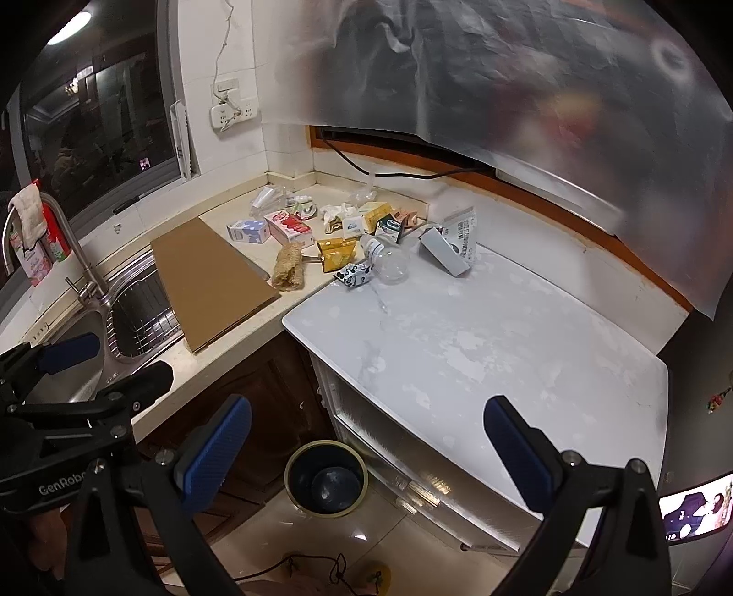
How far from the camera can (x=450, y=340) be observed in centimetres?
36.8

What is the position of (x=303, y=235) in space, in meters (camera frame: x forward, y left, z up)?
(0.502, 0.120, 0.149)

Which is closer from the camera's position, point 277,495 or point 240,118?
point 240,118

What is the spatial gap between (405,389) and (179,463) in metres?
0.281

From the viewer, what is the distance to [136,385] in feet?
0.314

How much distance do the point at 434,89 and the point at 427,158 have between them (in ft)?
0.514

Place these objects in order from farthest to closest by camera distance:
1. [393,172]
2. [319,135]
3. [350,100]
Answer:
1. [319,135]
2. [393,172]
3. [350,100]

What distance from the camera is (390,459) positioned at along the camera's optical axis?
53.5 cm

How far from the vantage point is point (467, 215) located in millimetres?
499

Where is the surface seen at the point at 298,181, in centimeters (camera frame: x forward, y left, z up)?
(73.3, 19.9, 38.5)

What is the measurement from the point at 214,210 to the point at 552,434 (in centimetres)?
92.4

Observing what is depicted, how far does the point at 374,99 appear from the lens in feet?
1.383

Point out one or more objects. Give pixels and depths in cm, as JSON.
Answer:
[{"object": "white table", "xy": [481, 349], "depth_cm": 35.7}, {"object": "bin", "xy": [326, 477], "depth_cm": 87.7}]

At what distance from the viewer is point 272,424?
57.9 centimetres

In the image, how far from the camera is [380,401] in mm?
310

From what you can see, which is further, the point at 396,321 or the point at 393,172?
the point at 393,172

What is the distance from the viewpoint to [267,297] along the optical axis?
0.411 m

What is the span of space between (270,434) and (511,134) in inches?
30.37
